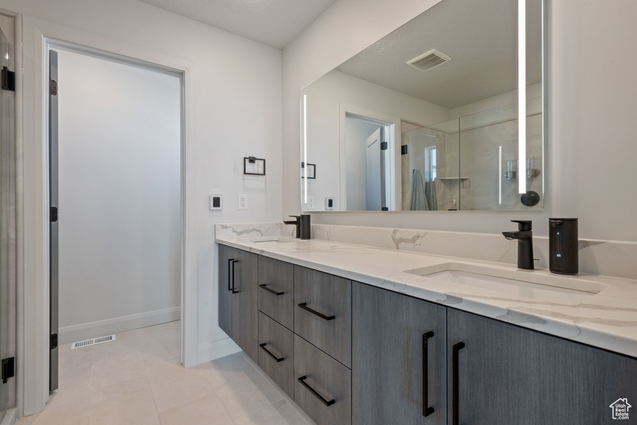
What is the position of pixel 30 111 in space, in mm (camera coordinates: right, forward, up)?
(-1516, 1595, 534)

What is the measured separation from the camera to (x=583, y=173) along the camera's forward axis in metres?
0.97

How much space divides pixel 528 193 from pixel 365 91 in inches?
41.0

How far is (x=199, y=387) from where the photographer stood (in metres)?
1.80

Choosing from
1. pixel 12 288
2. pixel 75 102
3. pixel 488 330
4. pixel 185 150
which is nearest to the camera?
pixel 488 330

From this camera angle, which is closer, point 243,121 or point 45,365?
point 45,365

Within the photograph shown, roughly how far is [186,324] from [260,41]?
2.18 meters

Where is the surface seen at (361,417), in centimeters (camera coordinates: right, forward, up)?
(13, 94, -64)

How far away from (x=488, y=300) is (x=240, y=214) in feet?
6.26

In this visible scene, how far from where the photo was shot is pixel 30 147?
1591 mm

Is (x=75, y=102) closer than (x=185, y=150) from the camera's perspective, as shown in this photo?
No

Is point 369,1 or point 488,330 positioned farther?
point 369,1

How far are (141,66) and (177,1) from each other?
472 millimetres

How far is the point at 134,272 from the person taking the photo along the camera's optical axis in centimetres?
269

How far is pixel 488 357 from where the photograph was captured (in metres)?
0.62

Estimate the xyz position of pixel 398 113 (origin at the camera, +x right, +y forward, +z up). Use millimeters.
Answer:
(408, 1545, 505)

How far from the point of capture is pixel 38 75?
161cm

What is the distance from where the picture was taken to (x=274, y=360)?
1446 millimetres

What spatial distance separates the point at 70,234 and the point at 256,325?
1886 millimetres

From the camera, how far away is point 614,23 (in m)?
0.91

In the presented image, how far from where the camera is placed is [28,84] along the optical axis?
1.59 meters

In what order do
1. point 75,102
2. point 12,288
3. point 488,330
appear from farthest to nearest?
1. point 75,102
2. point 12,288
3. point 488,330

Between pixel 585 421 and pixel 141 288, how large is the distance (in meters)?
3.03
